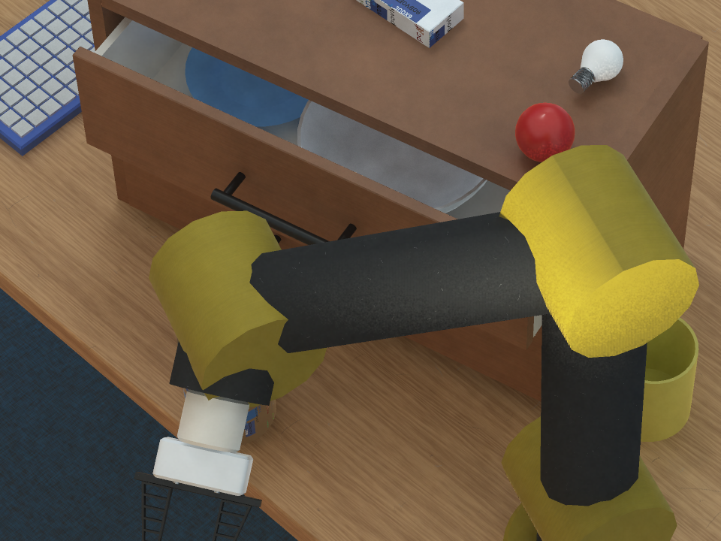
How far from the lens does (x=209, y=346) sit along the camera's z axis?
211.8 centimetres

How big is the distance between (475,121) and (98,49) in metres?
0.361

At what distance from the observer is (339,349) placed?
100.58 inches

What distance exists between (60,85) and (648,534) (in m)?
0.822

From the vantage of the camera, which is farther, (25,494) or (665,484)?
(25,494)

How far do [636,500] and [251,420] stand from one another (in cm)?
39.6

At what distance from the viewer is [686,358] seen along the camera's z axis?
2478mm

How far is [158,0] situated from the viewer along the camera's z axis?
2.414 m

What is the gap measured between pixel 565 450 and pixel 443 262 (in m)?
0.233

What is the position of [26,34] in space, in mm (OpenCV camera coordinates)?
(-344, -243, 2783)

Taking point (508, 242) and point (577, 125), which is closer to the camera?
point (508, 242)

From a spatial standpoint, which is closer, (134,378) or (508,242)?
(508,242)

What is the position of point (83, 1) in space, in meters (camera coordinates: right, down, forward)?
(-0.287, -0.279, 2.804)

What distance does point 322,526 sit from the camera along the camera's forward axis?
8.003ft

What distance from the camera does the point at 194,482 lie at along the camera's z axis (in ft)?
7.091

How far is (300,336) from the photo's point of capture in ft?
6.956

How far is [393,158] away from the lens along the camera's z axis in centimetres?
247.7
